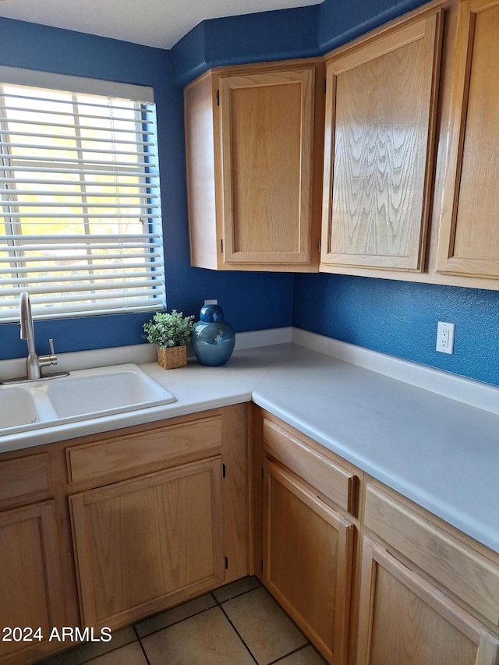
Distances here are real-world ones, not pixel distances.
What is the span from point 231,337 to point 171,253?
504 millimetres

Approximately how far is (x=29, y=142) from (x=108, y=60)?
19.0 inches

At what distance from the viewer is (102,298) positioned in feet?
6.68

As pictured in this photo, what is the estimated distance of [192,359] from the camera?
219 cm

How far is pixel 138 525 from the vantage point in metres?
1.61

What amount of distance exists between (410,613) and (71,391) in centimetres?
144

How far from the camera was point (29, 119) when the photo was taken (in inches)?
70.5

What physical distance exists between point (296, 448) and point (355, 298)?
0.83m

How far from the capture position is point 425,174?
4.35 ft

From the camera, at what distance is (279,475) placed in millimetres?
1637

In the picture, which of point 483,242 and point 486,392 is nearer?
point 483,242

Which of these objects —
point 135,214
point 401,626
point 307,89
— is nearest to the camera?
point 401,626

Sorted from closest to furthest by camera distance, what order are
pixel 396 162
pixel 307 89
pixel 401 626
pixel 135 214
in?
1. pixel 401 626
2. pixel 396 162
3. pixel 307 89
4. pixel 135 214

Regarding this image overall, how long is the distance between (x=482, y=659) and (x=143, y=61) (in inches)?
91.7

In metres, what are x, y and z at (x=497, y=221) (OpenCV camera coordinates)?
(0.63, -0.28, 1.14)

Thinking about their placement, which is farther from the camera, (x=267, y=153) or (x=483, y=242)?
(x=267, y=153)

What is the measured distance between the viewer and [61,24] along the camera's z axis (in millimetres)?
1739

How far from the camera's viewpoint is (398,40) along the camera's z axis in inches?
53.3

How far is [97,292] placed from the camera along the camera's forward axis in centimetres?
205

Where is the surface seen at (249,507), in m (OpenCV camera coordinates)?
(0.00, 0.72, 1.83)

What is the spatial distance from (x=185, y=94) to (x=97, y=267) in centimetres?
87

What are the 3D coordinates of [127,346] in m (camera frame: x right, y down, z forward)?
(-0.57, 0.07, 2.09)

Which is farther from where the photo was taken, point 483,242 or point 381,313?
point 381,313
